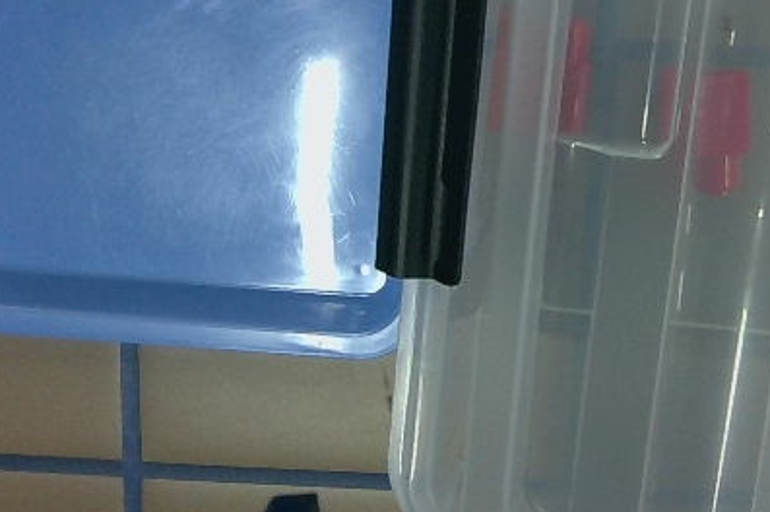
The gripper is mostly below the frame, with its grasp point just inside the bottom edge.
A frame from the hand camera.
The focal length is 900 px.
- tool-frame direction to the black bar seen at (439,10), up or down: up
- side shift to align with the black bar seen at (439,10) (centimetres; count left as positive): 3.7
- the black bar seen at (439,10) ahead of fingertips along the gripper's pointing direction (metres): 0.110
